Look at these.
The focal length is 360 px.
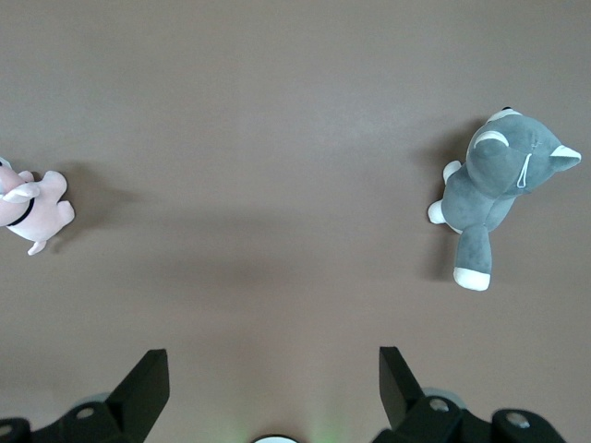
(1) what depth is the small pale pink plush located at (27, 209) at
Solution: 550 mm
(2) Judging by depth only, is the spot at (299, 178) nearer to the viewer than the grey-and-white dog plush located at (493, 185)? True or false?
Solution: false
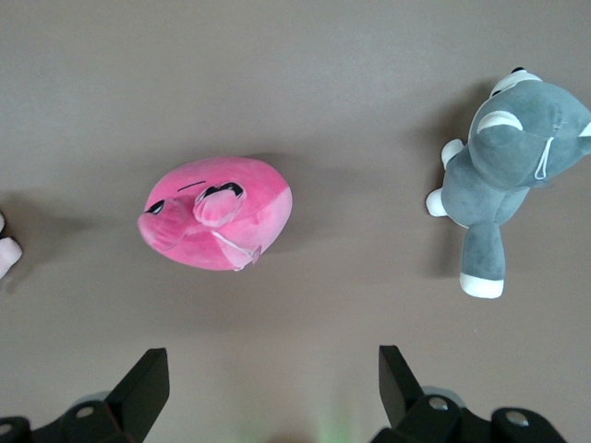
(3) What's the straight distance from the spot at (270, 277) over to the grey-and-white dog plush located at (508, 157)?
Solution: 369 mm
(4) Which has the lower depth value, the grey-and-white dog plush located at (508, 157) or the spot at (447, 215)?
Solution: the grey-and-white dog plush located at (508, 157)
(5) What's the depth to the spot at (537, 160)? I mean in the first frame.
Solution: 468 mm
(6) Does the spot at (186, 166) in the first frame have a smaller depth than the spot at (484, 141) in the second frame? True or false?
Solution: false
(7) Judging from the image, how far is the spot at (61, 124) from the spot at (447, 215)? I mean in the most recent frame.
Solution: 580 mm
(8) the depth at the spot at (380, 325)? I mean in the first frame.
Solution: 672 mm
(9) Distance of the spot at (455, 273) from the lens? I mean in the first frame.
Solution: 555 mm
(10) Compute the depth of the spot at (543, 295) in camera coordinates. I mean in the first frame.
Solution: 657 mm
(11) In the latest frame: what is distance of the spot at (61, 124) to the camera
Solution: 505 mm
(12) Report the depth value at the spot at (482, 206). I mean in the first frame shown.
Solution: 536 mm
